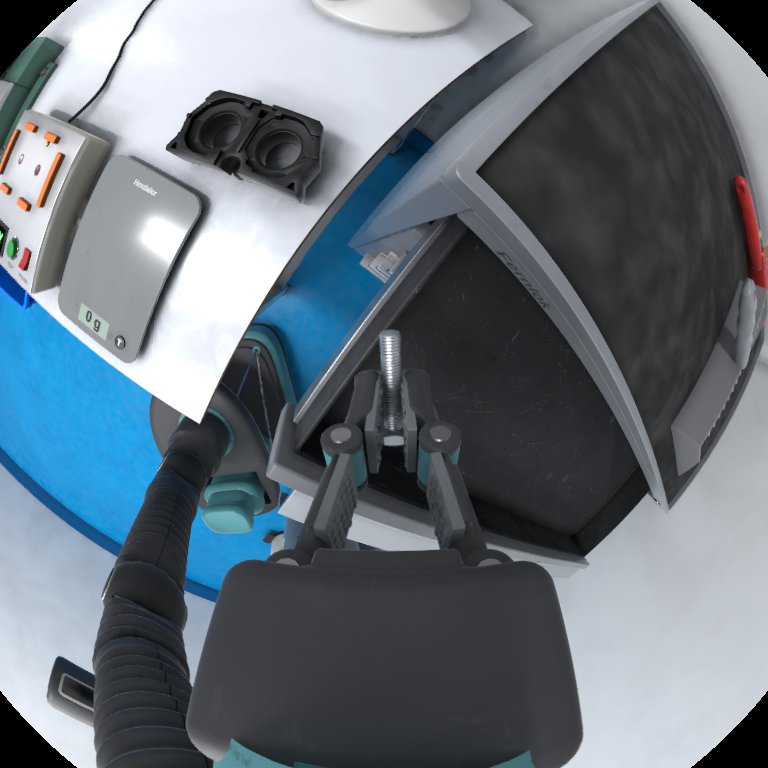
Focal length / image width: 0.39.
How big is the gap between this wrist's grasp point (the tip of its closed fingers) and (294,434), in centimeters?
11.9

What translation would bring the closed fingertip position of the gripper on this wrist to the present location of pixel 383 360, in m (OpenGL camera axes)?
(-0.004, 0.022, 0.002)

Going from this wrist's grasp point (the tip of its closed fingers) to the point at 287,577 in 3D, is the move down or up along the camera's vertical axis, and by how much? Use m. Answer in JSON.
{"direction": "down", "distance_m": 0.027}

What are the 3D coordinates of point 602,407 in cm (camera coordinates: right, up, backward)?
(30.1, -3.2, -33.0)

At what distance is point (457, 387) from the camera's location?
0.897 ft

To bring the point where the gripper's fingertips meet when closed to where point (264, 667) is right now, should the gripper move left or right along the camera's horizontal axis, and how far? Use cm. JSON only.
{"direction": "left", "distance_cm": 2.4}

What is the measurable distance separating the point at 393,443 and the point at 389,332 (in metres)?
0.06

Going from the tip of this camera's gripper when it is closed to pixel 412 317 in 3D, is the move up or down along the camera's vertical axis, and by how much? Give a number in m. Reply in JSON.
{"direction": "up", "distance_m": 0.066}

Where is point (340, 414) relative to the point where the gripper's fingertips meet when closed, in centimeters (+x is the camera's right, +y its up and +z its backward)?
(-4.3, -1.6, -12.8)

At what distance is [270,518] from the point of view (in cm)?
143.7

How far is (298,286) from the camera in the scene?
3.255 feet

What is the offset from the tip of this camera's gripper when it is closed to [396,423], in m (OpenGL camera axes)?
(0.002, -0.009, -0.011)

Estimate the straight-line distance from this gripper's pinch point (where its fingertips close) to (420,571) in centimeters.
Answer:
8.9

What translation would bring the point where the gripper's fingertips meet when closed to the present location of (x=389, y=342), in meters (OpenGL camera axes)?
(-0.001, 0.029, 0.008)

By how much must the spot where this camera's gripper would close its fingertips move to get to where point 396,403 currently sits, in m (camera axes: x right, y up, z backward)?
(0.002, 0.002, -0.006)

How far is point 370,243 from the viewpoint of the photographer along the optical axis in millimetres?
474

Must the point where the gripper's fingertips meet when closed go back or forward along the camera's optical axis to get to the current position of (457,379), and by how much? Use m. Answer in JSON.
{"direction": "forward", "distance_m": 0.134}

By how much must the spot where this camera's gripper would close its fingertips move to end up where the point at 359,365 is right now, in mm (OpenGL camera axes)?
(-19, 23, -49)
